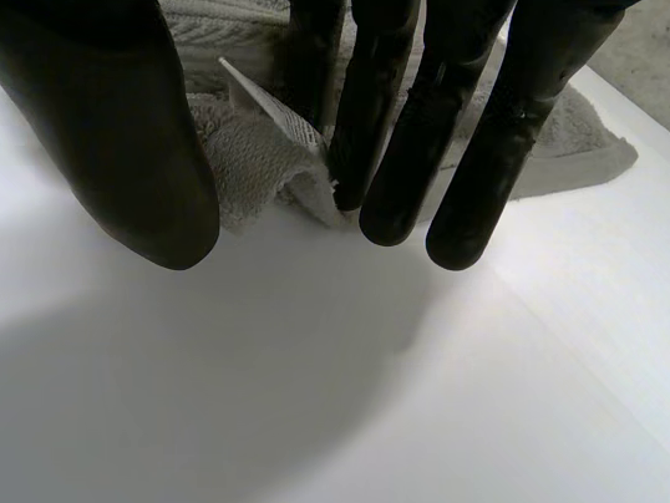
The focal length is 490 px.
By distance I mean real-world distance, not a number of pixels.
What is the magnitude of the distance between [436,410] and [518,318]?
0.181 feet

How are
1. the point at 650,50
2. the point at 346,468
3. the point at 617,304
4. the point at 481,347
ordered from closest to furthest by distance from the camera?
the point at 346,468 → the point at 481,347 → the point at 617,304 → the point at 650,50

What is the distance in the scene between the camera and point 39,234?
0.125 metres

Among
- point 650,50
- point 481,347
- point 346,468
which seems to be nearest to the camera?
point 346,468

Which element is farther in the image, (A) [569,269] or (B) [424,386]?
(A) [569,269]

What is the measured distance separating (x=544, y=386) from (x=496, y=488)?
0.042m

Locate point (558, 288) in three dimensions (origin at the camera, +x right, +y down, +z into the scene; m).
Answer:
(0.088, 0.015, 0.196)

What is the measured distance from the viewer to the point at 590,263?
8.64 inches

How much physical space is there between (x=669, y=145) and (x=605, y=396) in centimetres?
48.6

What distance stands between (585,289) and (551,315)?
3.2 centimetres

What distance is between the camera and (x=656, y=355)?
0.195m

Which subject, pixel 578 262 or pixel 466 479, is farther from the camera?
pixel 578 262

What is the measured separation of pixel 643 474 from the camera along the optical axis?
15.3cm

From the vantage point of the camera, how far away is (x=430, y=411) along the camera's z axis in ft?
0.445

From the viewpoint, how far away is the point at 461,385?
0.145 m

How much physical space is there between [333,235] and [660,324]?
0.149 metres

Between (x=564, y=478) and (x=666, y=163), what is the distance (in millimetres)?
400

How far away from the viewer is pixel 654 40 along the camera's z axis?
1.908 feet

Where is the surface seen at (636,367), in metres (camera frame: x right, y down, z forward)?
(0.111, 0.043, 0.184)

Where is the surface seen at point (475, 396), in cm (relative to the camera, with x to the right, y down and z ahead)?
(4.1, 4.2, 14.4)

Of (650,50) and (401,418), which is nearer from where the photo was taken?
(401,418)

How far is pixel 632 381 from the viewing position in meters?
0.178

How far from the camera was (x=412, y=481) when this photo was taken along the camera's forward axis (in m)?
0.122
